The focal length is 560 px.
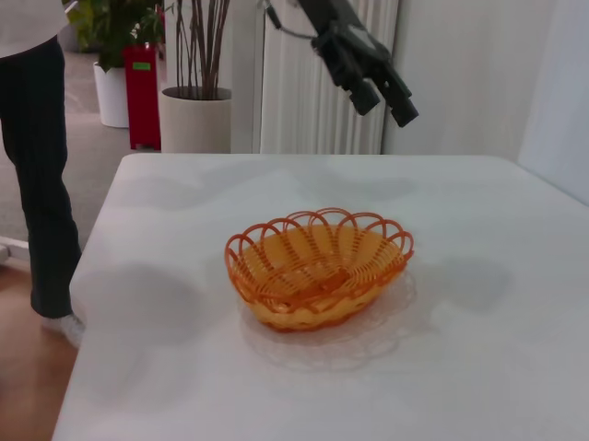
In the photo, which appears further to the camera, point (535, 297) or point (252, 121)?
point (252, 121)

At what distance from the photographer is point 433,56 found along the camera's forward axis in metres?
1.30

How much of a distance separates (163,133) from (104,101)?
1.22 metres

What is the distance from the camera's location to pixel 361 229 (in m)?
0.51

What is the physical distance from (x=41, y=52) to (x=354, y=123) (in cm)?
87.0

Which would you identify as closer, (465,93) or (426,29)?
(465,93)

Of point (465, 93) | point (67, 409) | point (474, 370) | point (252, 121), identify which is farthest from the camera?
point (252, 121)

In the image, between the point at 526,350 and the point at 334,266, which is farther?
the point at 334,266

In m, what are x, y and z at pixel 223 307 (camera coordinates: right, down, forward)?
(-0.058, 0.071, 0.455)

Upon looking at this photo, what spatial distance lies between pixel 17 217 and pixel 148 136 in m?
1.00

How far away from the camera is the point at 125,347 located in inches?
15.76

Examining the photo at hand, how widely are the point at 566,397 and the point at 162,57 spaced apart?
2.92 m

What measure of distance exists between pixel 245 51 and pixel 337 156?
46.49 inches

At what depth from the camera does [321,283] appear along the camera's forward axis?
0.49 meters

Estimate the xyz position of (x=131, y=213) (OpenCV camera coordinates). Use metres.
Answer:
(-0.182, -0.008, 0.626)

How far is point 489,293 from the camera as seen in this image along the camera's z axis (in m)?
0.50

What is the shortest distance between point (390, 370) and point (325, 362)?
0.04 metres

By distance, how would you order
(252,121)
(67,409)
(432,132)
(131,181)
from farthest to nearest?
(252,121)
(432,132)
(131,181)
(67,409)

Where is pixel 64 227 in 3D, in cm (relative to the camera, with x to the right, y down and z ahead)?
(-60.8, 2.0, 149.8)

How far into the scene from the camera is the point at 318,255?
513 millimetres

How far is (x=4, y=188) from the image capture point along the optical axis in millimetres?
2609

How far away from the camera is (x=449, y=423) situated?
1.133 ft

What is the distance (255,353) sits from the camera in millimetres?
400
